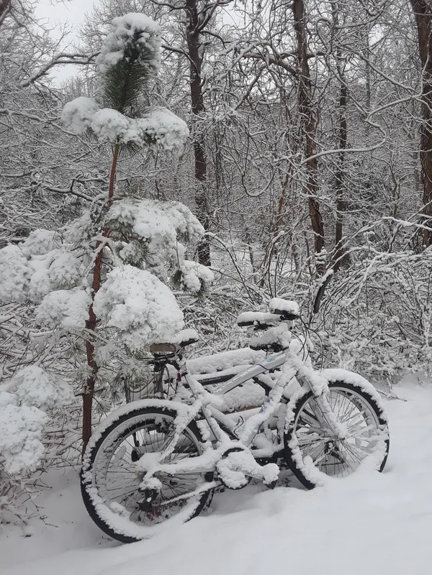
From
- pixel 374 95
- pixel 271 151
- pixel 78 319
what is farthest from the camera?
pixel 374 95

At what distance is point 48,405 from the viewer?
207 cm

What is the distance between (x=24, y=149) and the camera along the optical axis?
661cm

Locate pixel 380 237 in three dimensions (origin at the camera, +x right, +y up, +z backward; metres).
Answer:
(2.66, 0.81, -6.84)

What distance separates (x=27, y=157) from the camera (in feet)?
21.5

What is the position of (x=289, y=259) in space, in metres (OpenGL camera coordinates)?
(1.01, 0.39, -5.79)

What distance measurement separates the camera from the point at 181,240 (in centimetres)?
251

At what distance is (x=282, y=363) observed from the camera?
2.69 meters

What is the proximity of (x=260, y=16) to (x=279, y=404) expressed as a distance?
5.90m

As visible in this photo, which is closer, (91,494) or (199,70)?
(91,494)

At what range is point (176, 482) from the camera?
96.1 inches

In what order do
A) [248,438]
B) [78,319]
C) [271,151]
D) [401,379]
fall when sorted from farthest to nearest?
[271,151] > [401,379] > [248,438] > [78,319]

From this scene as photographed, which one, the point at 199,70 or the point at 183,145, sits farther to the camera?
the point at 199,70

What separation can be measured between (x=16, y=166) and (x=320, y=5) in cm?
564

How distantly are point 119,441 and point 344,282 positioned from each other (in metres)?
2.95

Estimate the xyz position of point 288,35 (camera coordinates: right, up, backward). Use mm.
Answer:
(1050, 3662, -6145)

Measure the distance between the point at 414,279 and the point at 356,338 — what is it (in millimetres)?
935

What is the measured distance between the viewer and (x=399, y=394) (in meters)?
4.12

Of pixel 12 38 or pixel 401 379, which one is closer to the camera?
pixel 401 379

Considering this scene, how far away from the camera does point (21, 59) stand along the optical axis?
7109 millimetres

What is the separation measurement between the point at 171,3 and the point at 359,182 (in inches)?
259

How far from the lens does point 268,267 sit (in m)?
4.65

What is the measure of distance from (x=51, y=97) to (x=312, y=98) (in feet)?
13.6
